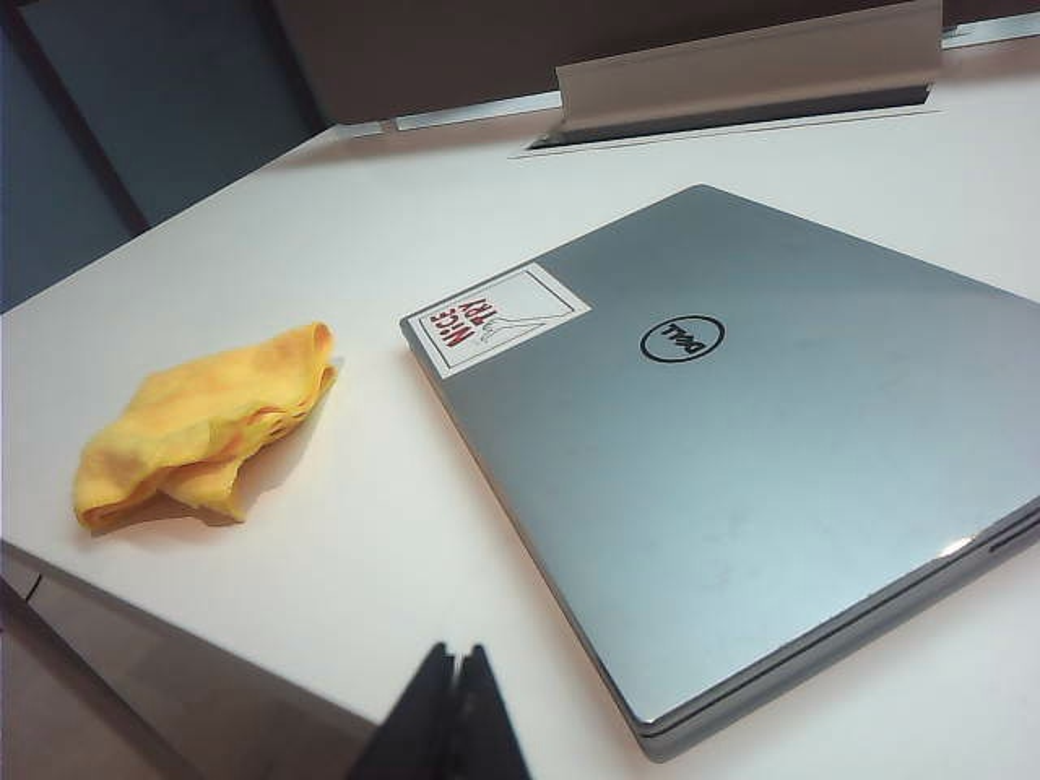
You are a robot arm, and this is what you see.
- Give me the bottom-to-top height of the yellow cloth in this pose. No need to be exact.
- About 41 millimeters.
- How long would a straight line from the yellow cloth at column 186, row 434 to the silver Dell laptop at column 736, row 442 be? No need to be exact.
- About 280 millimeters.
